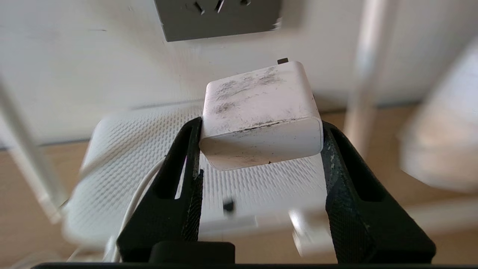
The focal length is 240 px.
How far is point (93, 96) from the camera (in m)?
0.22
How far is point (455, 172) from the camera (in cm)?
20.3
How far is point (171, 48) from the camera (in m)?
0.20
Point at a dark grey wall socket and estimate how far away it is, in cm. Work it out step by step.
Position in the image: (199, 19)
Opposite edges: (160, 20), (279, 20)
Size in the image = 279 - 160 = 119 px
Real size ~ 9.0 cm
Depth = focal length * real size / size in the image = 240 * 9.0 / 119 = 18.2 cm
